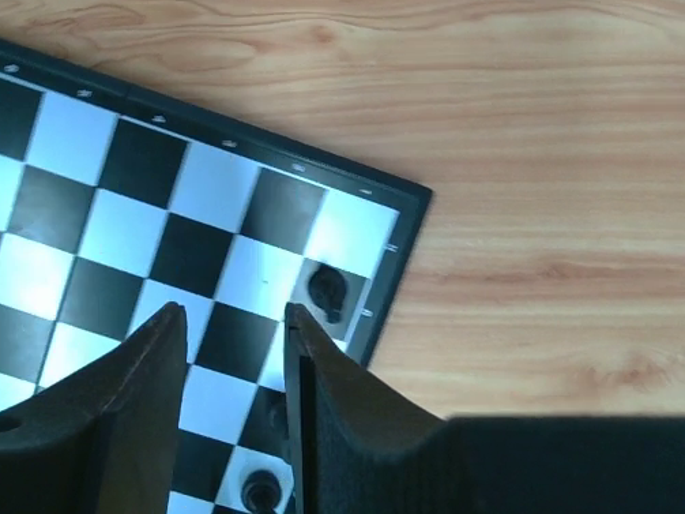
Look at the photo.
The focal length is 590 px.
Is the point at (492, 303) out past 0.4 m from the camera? No.
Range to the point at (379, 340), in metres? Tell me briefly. Its depth is about 0.294 m.
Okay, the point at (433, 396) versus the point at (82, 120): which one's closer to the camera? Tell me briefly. Pretty sure it's the point at (82, 120).
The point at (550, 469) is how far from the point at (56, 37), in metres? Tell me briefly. Estimated: 0.271 m.
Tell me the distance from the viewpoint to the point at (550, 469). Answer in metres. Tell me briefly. 0.034 m, roughly.
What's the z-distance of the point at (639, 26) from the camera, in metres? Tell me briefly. It's roughly 0.289 m from the lens.
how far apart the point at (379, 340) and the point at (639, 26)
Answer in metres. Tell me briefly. roughly 0.190 m
